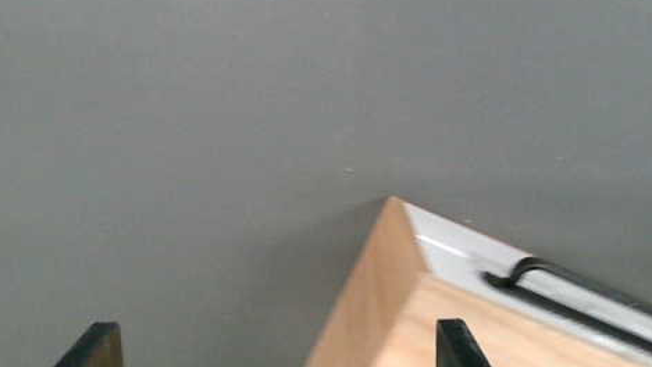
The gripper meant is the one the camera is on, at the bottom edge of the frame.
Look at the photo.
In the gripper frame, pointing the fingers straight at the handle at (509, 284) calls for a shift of 171 mm right and 72 mm down.
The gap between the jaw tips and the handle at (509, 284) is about 331 mm.
